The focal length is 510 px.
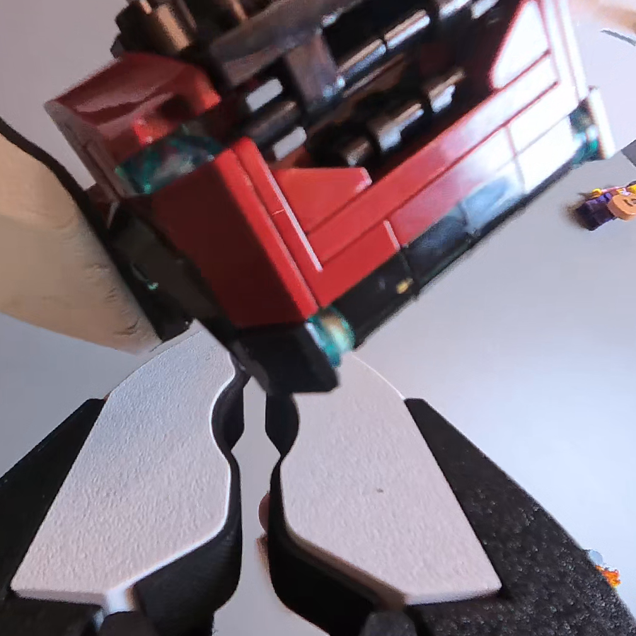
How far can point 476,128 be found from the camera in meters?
0.053

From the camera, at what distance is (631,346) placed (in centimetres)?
29.0

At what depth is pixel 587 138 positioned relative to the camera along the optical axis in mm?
61

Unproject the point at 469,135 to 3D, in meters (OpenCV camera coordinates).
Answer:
(0.014, -0.017, 0.053)

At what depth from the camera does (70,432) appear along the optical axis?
8.2cm

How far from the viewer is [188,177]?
42 mm

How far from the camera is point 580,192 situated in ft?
1.055

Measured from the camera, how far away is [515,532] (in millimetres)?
73

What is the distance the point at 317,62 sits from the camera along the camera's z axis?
4.4cm

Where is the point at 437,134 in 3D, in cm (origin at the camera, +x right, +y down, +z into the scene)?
(1.1, -1.7, 5.1)

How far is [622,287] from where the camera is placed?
0.304 m

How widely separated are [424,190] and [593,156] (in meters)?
0.025

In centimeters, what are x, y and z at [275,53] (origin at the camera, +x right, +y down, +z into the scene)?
(-0.4, -2.1, 4.1)
